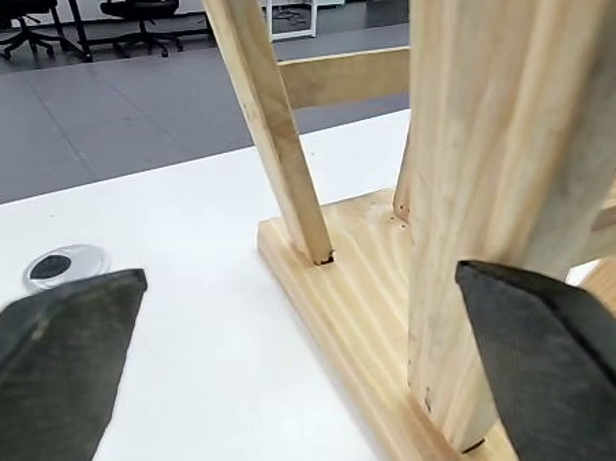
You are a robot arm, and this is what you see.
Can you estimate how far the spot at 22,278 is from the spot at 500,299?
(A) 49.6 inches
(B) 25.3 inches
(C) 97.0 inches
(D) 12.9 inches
D
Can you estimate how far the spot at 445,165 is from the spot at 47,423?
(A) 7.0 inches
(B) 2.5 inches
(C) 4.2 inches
C
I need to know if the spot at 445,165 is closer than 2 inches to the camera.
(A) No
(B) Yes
A
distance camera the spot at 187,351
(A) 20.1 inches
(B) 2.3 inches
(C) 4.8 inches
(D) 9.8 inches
D
